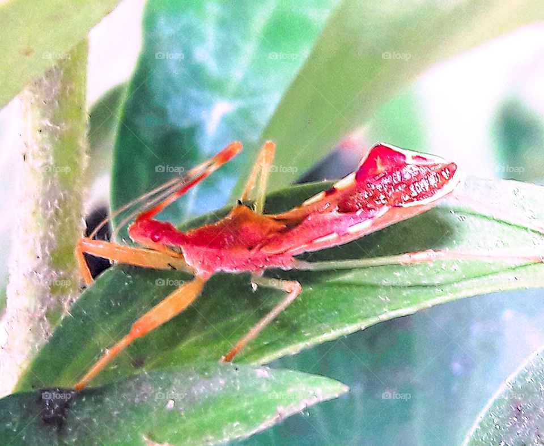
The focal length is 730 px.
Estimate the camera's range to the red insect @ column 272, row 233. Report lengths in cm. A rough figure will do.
It's about 3 cm away.
